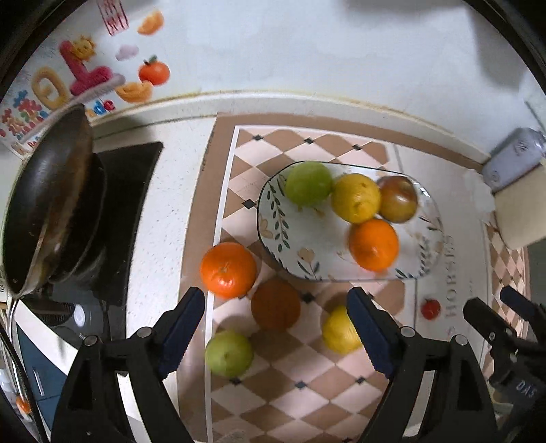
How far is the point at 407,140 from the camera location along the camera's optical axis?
322 millimetres

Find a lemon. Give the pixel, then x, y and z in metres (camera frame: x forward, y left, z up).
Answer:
(340,330), at (0.191, -0.067, -0.102)

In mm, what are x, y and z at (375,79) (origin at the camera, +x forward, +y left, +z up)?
(238, -160, 240)

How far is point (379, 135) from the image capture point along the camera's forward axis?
32.1 cm

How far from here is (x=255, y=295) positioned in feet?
0.69

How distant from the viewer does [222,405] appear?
19.9 cm

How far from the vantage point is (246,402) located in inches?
7.96

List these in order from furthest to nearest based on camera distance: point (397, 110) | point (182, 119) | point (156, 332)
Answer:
point (182, 119) > point (397, 110) > point (156, 332)

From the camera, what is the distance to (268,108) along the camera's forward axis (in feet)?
1.03

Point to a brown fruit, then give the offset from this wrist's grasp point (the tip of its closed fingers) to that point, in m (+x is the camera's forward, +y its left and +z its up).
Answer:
[275, 304], offset (0.066, -0.001, -0.037)

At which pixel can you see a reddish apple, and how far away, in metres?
[398,203], 0.221 metres

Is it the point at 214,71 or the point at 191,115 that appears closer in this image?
the point at 214,71

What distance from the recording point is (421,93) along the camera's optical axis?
0.763 ft

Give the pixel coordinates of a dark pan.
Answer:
(48, 211)

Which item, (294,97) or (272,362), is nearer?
(272,362)

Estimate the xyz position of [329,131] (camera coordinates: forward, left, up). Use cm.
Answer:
(31.9, -9.4, 17.0)

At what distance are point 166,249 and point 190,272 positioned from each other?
5.0cm

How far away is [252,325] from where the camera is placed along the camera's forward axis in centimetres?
23.4

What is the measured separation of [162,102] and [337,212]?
355mm

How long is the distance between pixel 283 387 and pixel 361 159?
0.35 meters

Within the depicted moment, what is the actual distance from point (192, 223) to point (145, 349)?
224 mm

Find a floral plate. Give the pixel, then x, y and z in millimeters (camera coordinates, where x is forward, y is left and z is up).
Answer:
(283,222), at (262, -11, 12)

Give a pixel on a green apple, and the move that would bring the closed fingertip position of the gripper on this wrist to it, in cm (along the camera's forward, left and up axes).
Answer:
(308, 183), offset (9.8, -3.8, 8.8)
